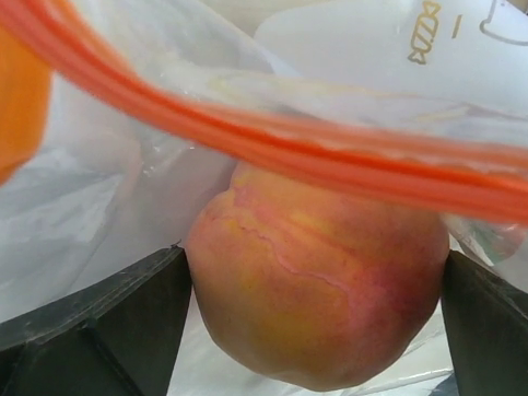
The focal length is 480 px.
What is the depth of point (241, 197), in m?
0.12
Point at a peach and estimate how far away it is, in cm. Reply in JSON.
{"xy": [317, 298], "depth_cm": 11.4}
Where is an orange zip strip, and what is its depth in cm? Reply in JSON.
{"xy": [383, 161], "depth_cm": 12.0}
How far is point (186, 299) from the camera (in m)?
0.15
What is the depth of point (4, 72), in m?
0.12
